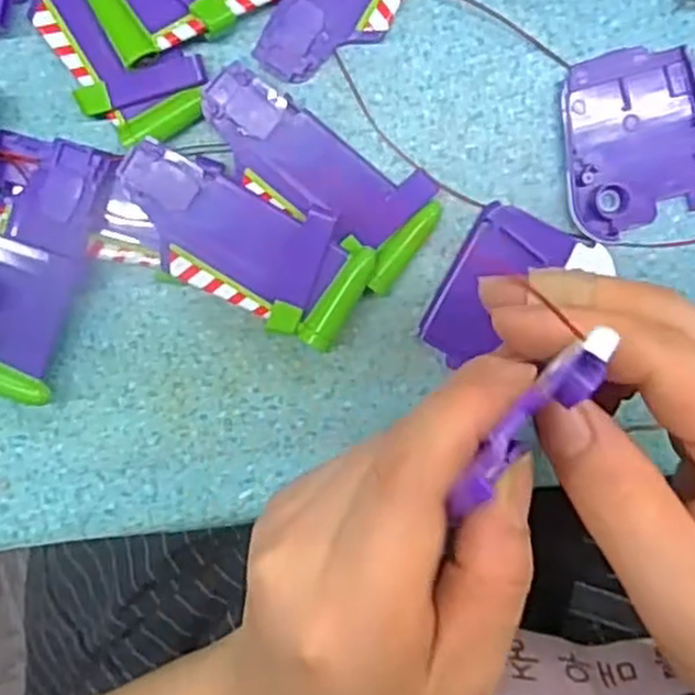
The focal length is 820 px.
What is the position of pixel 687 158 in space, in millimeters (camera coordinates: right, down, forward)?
(120, -67, 285)

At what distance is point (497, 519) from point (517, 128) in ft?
0.48

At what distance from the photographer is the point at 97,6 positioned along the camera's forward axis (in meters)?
0.27

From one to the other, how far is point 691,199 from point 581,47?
0.218ft

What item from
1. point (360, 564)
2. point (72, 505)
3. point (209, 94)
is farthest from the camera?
point (72, 505)

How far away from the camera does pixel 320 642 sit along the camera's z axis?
18.8cm

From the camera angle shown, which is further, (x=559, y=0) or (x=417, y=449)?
(x=559, y=0)

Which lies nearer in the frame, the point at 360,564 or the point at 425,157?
the point at 360,564

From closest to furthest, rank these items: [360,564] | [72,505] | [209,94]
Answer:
[360,564] → [209,94] → [72,505]

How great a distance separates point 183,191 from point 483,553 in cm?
15.1

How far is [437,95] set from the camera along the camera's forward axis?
28.4cm

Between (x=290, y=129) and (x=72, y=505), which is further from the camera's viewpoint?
(x=72, y=505)

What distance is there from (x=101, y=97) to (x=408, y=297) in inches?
5.02

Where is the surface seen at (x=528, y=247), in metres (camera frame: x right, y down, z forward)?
(0.062, -0.035, 0.283)

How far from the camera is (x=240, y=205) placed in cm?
27.4

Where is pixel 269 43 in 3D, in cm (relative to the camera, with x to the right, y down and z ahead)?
(-2.7, -10.6, 27.6)

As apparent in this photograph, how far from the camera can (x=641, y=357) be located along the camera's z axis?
0.20 metres

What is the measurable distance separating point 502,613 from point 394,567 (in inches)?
1.59

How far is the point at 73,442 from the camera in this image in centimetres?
30.4

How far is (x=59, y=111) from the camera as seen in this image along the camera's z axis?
0.934 feet

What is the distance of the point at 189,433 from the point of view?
0.30 m

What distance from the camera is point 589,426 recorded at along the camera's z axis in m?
0.21

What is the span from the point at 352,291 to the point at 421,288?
0.03m
